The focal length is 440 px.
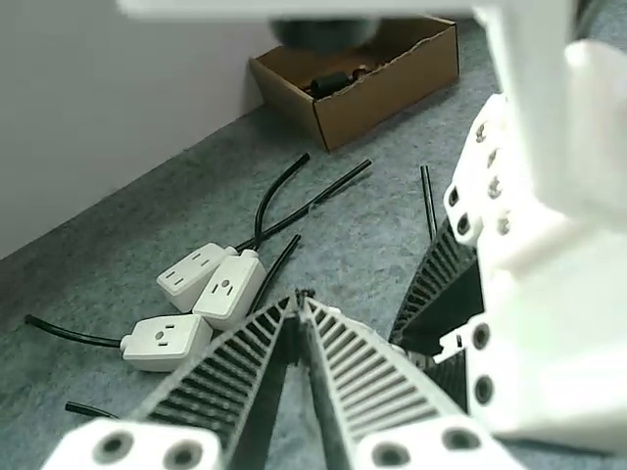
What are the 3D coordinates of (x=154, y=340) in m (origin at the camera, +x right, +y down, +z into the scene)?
(-0.095, 0.063, 0.266)

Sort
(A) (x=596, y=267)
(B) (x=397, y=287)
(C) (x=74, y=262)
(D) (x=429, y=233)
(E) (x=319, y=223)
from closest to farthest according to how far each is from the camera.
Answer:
(A) (x=596, y=267) < (B) (x=397, y=287) < (D) (x=429, y=233) < (E) (x=319, y=223) < (C) (x=74, y=262)

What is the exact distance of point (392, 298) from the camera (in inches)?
10.23

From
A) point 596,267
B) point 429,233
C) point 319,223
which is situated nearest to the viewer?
point 596,267

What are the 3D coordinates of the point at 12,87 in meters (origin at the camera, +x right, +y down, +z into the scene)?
(-0.253, -0.124, 0.370)

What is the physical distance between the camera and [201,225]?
370 mm

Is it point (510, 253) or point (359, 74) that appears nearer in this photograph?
point (510, 253)

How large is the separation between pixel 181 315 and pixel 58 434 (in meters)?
0.098

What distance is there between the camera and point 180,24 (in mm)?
418

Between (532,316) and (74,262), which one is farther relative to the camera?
(74,262)

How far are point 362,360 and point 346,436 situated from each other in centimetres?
2.1

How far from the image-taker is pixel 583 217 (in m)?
0.067

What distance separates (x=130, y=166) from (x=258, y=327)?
40.0cm

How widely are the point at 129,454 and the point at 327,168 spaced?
32.2cm

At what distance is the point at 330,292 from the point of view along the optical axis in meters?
0.277

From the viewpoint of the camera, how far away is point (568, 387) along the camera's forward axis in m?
0.070

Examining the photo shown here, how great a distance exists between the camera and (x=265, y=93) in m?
0.478

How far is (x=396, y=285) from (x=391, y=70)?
0.200m

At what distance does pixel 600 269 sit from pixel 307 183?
1.008 ft

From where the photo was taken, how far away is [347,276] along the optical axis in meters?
0.282

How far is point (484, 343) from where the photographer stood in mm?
86

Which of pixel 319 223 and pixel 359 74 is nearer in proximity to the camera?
pixel 319 223

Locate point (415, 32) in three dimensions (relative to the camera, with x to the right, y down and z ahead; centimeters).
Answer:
(10.0, -19.8, 43.4)
